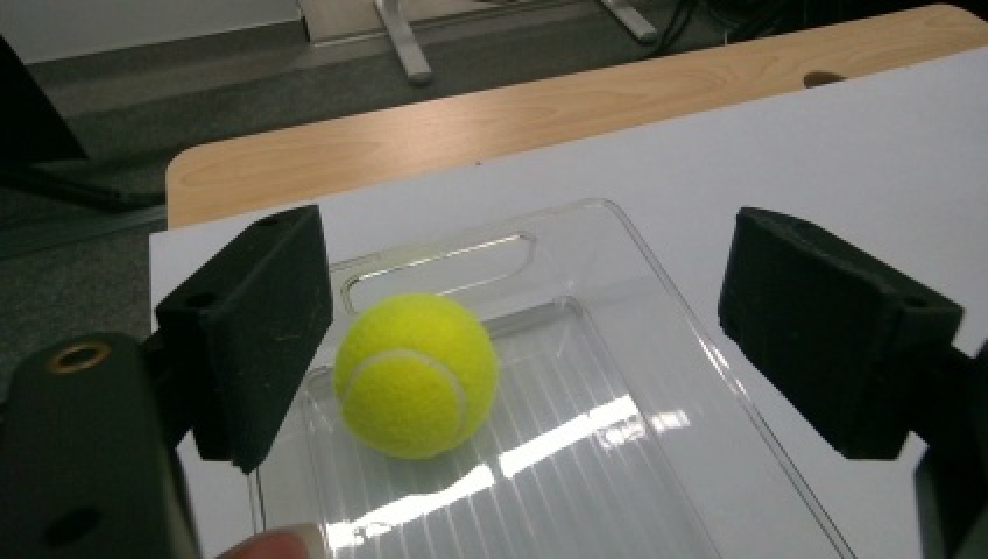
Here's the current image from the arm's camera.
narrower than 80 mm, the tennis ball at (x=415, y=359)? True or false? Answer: true
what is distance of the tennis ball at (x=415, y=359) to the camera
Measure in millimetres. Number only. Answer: 179
